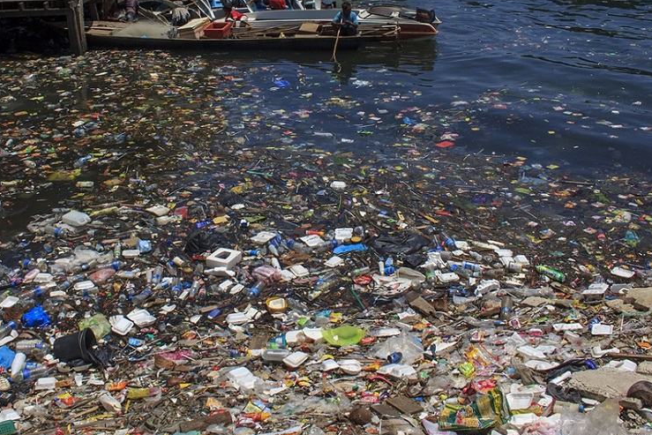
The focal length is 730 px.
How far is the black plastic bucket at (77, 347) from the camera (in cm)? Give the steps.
Edge pixels: (52, 345), (96, 345)
True span ≈ 35.2 cm
Apparent span = 96 - 52 = 44 px
Distance = focal length · true span / apparent span = 730 · 35.2 / 44 = 584.0 cm
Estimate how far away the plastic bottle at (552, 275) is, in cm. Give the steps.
Edge pixels: (535, 266), (565, 280)
True span ≈ 34.0 cm
Apparent span = √((565 - 535)² + (280 - 266)²) = 33 px
Distance = focal length · true span / apparent span = 730 · 34.0 / 33 = 752.1 cm
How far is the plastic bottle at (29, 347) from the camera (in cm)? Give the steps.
Edge pixels: (15, 346), (48, 346)
True span ≈ 27.5 cm
Apparent span = 48 - 15 = 33 px
Distance = focal length · true span / apparent span = 730 · 27.5 / 33 = 608.3 cm
